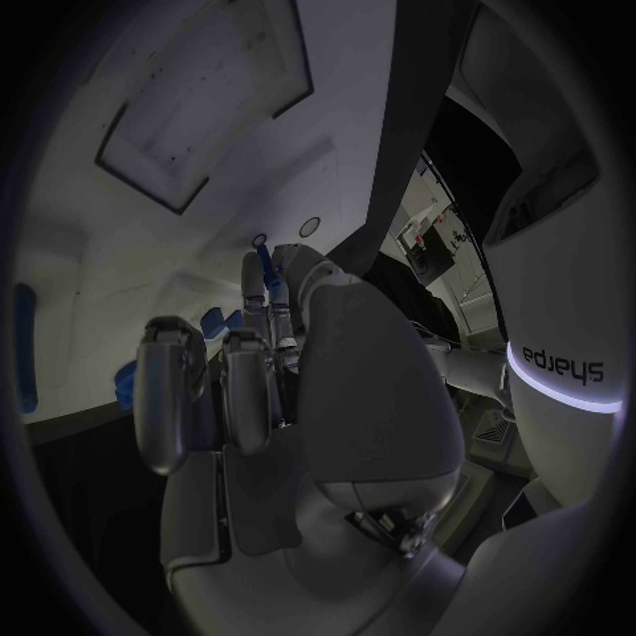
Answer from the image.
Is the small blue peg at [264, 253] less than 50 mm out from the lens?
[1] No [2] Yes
1

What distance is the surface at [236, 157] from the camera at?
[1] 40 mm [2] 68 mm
2

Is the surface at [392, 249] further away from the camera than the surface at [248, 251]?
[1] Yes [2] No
1

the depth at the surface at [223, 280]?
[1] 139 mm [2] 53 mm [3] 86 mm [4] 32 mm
1

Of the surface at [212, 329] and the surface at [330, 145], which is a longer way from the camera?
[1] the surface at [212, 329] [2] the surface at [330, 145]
1

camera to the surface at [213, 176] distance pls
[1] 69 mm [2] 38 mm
1

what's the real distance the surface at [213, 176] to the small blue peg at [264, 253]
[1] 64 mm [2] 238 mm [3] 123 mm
1

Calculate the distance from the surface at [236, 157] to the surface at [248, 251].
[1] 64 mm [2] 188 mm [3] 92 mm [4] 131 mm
1

